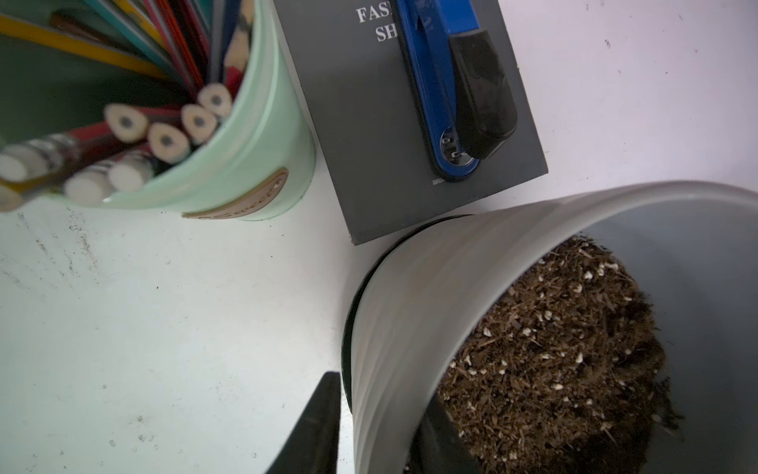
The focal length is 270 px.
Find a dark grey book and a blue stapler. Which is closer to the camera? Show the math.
Dark grey book: at (340, 35), depth ≈ 19.4 cm
Blue stapler: at (459, 83), depth ≈ 15.5 cm
Compare the depths: 15.5 < 19.4
Closer to the camera: blue stapler
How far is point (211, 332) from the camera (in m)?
0.224
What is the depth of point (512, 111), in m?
0.152
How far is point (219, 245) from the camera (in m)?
0.224
